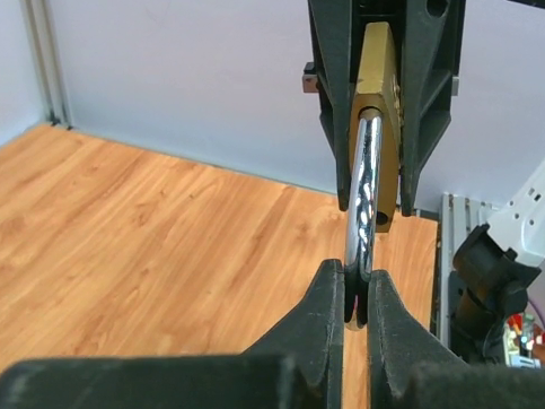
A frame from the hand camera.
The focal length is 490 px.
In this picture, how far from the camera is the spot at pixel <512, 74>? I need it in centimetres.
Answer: approximately 69.5 cm
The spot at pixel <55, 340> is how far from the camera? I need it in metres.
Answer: approximately 0.563 m
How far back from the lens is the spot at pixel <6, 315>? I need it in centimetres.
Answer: approximately 58.7 cm
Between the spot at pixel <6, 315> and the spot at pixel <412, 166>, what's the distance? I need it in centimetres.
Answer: approximately 54.8 cm
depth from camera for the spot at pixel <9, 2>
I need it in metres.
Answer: approximately 0.837 m
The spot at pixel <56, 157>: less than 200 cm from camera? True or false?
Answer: true
